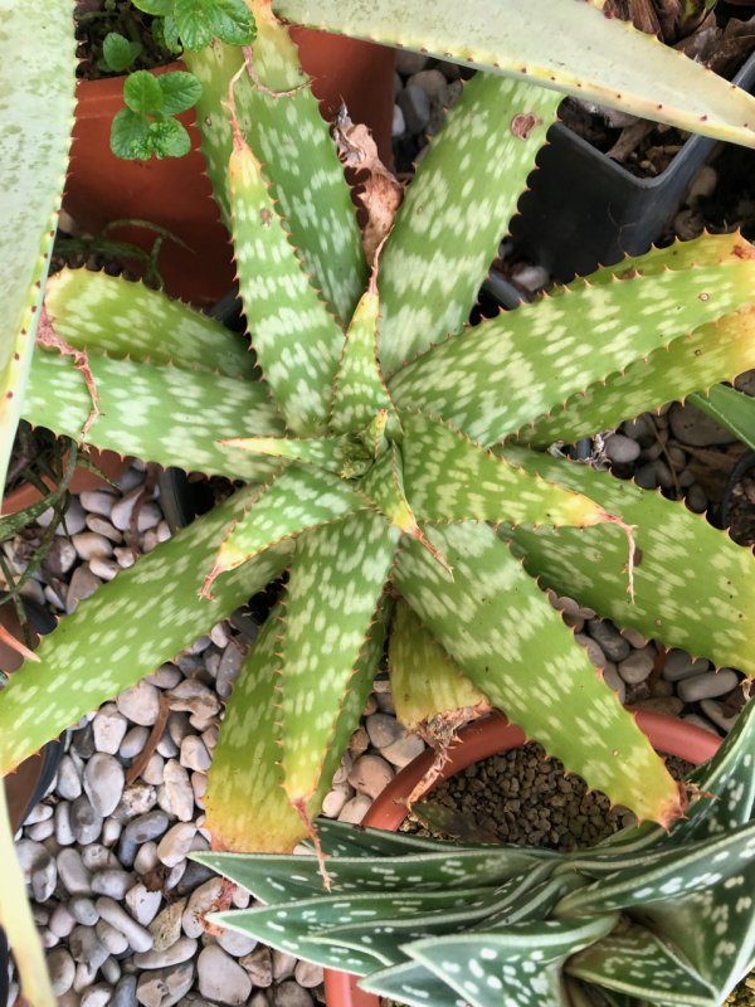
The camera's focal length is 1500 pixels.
**how long is the terracotta pot at pixel <186, 175>
Reply in plain English.**
Measured along its longest side, the terracotta pot at pixel <186, 175> is about 5.4 in.

**Work out how far the smooth round stone at pixel <707, 685> is from the terracotta pot at pixel <186, 175>. Reply in plain English.**
The terracotta pot at pixel <186, 175> lies at a distance from the smooth round stone at pixel <707, 685> of about 11.8 in.

**Measure longest side of the dried brown leaf tip at pixel <369, 180>. Reply in plain English.**
The estimated length of the dried brown leaf tip at pixel <369, 180> is 2.2 in.

**What distance is the smooth round stone at pixel <707, 685> from the camera at? Reply in plain English.**
From the viewpoint of this photo, the smooth round stone at pixel <707, 685> is 24.9 in away.

